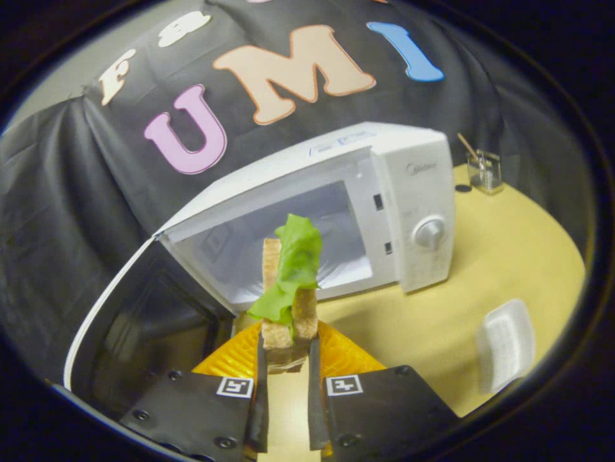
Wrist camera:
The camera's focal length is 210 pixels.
**Question:** So how far is the spot at [410, 158] from the spot at [173, 239] (inches)? Format: JSON
**Answer:** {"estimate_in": 13.3}

**Question:** What distance separates the spot at [240, 147] from the camera (inches)? Format: JSON
**Answer:** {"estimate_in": 20.9}

**Question:** From where the camera sits, does the spot at [332, 335] lie nearer than the spot at [173, 239]? Format: JSON
**Answer:** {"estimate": true}

**Question:** Depth estimate for the spot at [352, 101], please. Measure in inches. Format: JSON
**Answer:** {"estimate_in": 18.0}

**Question:** Does the spot at [319, 363] appear closer to the camera than the spot at [188, 144] in this picture? Format: JSON
**Answer:** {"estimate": true}

**Question:** 2.8 inches — is the spot at [410, 158] closer than that to the camera? Format: JSON
**Answer:** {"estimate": false}

